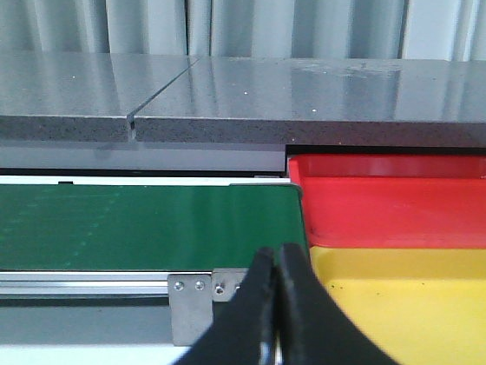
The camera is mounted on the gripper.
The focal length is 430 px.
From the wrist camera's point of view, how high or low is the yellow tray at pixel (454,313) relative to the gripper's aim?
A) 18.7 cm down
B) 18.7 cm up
A) 18.7 cm down
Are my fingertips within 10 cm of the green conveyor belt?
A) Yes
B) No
B) No
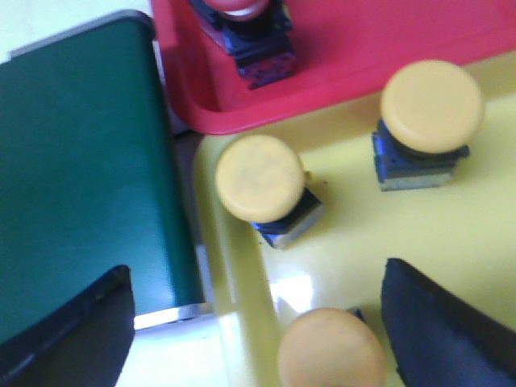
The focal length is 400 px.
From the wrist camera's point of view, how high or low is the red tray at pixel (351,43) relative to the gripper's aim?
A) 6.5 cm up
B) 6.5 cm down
A) 6.5 cm up
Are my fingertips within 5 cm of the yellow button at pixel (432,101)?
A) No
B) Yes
A) No
